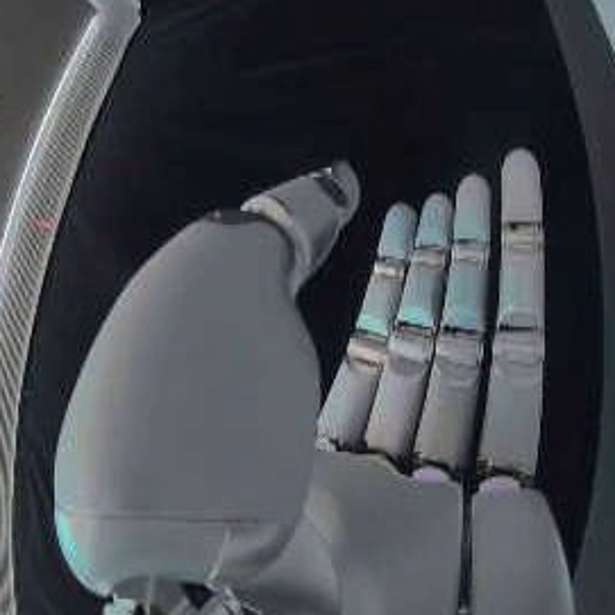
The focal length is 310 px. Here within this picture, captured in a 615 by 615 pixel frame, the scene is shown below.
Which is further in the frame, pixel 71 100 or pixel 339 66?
pixel 71 100

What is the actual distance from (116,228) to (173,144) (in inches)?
11.36

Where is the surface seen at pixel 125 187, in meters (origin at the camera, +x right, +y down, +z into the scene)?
(-0.619, -0.319, 0.905)

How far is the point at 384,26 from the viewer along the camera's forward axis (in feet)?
2.33

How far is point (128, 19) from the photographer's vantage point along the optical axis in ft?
3.94

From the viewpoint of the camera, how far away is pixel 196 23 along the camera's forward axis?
1031mm

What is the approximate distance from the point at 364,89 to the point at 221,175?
1.378 feet

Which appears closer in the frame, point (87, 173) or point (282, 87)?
point (282, 87)

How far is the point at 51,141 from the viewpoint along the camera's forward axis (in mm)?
956

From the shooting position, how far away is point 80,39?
1.02 meters

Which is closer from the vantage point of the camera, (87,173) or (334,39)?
(334,39)

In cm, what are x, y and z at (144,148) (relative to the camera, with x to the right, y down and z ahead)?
(-57.1, -43.6, 92.3)

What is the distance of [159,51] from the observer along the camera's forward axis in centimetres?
107.4

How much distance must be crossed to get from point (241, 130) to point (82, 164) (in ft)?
2.71

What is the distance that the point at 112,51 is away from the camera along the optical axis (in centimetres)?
114.5

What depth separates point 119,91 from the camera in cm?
110.6

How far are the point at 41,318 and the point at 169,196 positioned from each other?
0.69m

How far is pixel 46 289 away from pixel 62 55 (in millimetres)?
897

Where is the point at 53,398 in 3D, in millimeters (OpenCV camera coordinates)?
(-841, 265, 806)

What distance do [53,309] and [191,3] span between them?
48.99 inches

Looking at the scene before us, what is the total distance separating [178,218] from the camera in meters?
0.79
